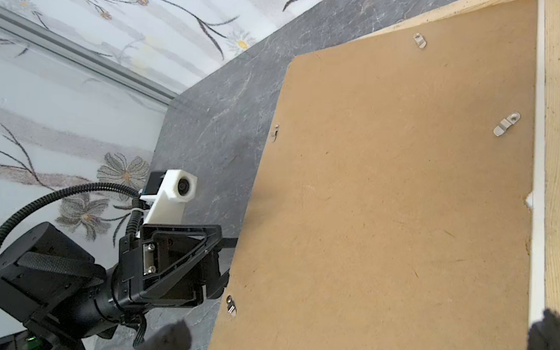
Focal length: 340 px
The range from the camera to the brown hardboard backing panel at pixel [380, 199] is 0.311 m.
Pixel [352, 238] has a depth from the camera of 0.323 m.
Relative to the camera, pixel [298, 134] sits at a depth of 0.435 m.
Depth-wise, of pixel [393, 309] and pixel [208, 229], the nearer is pixel [393, 309].
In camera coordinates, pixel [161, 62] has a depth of 0.841 m.
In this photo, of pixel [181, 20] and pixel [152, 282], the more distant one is pixel [181, 20].
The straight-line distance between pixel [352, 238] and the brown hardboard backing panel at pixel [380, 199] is 0.044 m.
